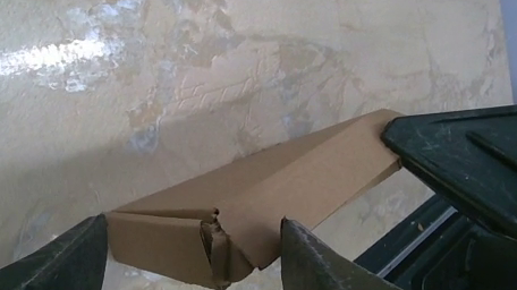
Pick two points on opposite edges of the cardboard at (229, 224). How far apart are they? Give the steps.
Physical size ≈ 13.1 cm
Edge pixels: (129, 264), (397, 158)
Size in pixels = √((397 − 129)² + (264 − 158)²) = 288 px
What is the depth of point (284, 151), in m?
0.212
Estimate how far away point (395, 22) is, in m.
0.393
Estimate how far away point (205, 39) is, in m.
0.256
